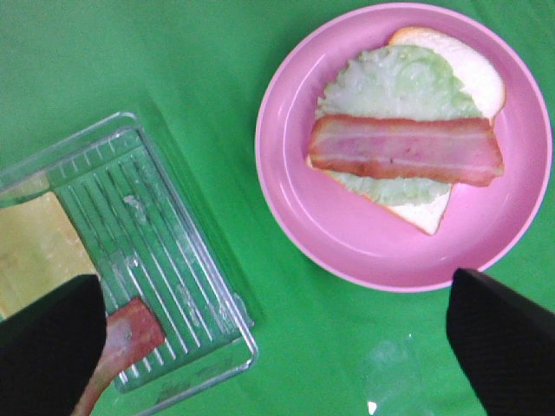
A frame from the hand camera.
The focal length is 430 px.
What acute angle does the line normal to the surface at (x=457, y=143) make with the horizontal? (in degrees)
~88 deg.
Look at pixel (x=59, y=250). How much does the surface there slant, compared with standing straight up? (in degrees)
~56 deg.
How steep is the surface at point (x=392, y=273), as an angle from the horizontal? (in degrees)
~59 deg.
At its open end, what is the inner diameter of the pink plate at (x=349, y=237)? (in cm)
~19.9 cm.
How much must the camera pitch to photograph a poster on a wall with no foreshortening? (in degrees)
~86 deg.
